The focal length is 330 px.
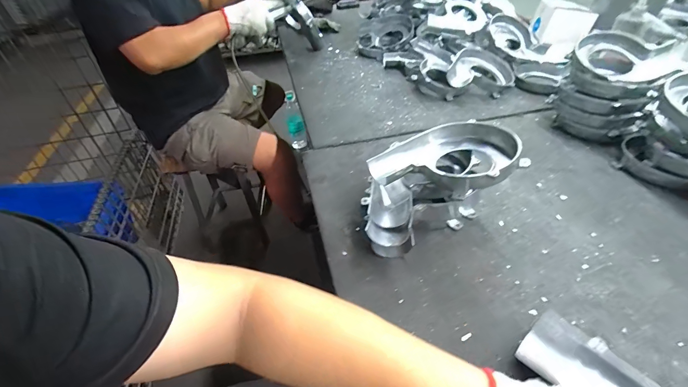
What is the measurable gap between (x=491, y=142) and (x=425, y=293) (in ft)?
0.844

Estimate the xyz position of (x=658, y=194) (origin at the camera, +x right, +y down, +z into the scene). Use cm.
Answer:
(51.9, 0.2, 54.0)

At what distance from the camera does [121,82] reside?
1145 mm

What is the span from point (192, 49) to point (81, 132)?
34.33 inches

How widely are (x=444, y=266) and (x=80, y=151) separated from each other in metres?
1.456

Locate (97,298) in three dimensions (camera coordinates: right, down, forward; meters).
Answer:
(-0.155, 0.066, 0.206)

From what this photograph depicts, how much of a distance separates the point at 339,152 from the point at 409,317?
37.0 centimetres

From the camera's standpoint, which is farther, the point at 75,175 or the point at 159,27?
the point at 75,175

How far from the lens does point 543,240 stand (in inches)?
19.16

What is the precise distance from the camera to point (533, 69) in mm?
875

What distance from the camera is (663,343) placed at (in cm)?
37.0

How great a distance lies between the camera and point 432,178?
482 millimetres

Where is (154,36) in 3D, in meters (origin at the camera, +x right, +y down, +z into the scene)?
(-0.428, -0.354, 0.739)

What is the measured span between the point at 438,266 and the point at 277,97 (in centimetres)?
108.6

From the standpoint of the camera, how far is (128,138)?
4.062 feet

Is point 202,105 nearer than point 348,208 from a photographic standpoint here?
No

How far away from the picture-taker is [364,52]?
1.057m

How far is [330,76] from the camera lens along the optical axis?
964mm

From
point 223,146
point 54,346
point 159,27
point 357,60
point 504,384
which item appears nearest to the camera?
point 54,346

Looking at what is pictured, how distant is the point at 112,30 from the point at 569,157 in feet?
3.721

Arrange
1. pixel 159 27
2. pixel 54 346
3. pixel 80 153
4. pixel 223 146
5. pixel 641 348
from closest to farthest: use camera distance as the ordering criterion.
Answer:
pixel 54 346, pixel 641 348, pixel 159 27, pixel 223 146, pixel 80 153

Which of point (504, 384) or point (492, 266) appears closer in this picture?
point (504, 384)

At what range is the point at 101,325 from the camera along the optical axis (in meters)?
0.202
